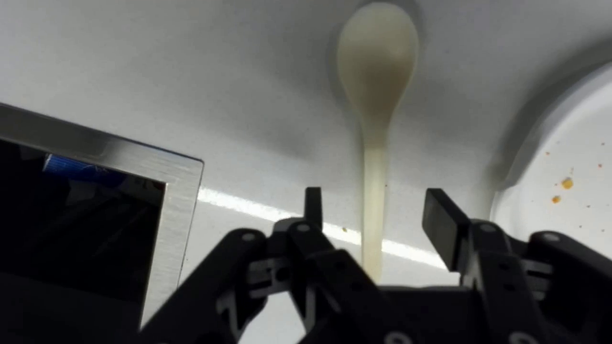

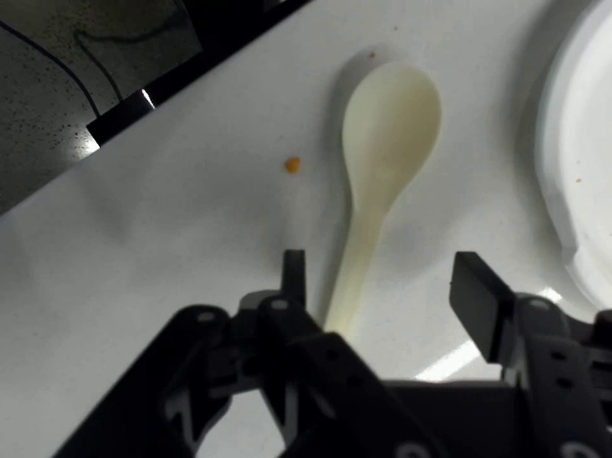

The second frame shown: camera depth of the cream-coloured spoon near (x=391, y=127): 17.3 cm
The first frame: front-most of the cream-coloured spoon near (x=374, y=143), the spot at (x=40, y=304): the cream-coloured spoon near (x=374, y=143)
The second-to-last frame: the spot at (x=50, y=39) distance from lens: 16.0 cm
